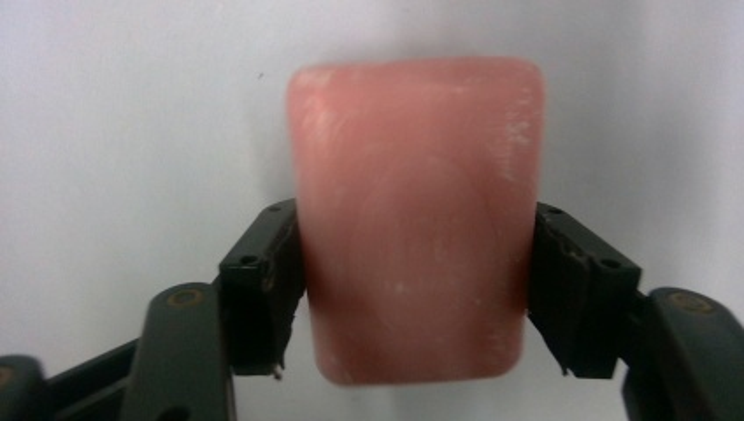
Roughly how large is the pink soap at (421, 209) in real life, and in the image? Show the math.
Actual size ≈ 6.9 cm
Edge pixels: (413, 60), (431, 382)
Size in pixels = √((431 - 413)² + (382 - 60)²) = 323 px
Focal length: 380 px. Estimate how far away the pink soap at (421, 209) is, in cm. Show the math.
Depth = focal length × actual size / size in pixels = 380 × 6.9 / 323 = 8.1 cm
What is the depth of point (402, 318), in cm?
8.1
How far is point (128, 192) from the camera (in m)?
0.110
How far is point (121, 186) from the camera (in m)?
0.109
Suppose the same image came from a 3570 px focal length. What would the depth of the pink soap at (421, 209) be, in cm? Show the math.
Depth = focal length × actual size / size in pixels = 3570 × 6.9 / 323 = 76.3 cm
